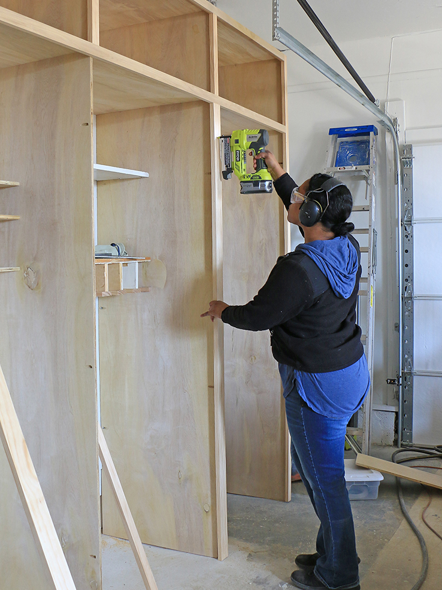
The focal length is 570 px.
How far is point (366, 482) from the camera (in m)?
3.28
